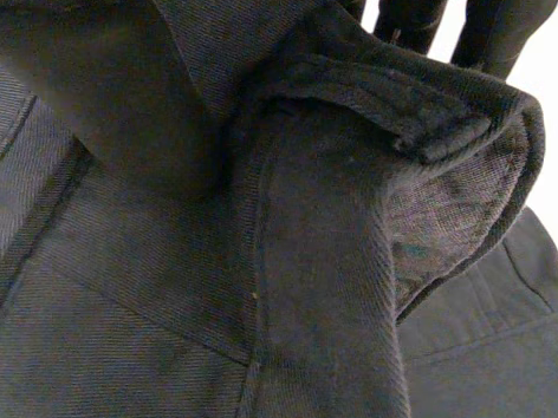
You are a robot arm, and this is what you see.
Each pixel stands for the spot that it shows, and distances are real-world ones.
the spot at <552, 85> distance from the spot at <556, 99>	0.7in
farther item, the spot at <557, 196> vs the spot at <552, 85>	the spot at <552, 85>
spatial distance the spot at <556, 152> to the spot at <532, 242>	12.5in
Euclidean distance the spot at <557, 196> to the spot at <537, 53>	8.0in
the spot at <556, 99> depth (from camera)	21.9in
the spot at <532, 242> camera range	9.2in
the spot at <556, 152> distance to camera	19.3in
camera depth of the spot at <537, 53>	21.8in
